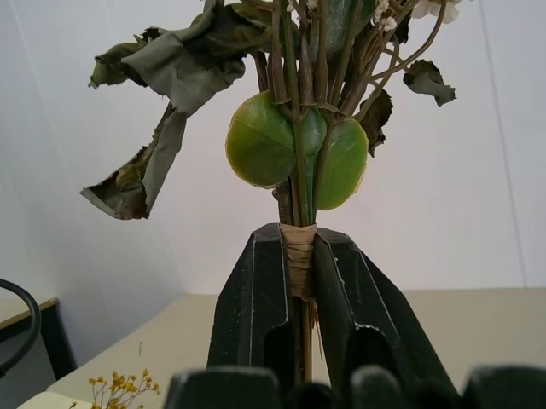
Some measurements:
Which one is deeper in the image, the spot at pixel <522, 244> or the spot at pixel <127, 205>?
The spot at pixel <522, 244>.
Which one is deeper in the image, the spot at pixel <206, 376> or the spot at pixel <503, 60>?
The spot at pixel <503, 60>.
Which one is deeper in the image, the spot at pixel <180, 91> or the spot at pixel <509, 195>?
The spot at pixel <509, 195>.
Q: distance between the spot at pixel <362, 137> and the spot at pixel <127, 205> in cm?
Approximately 7.0 cm.
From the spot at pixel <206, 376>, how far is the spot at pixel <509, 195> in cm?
Approximately 61.9 cm.
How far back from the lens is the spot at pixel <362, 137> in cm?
Approximately 9.7 cm.
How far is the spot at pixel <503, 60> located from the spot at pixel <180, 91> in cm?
Approximately 57.3 cm.
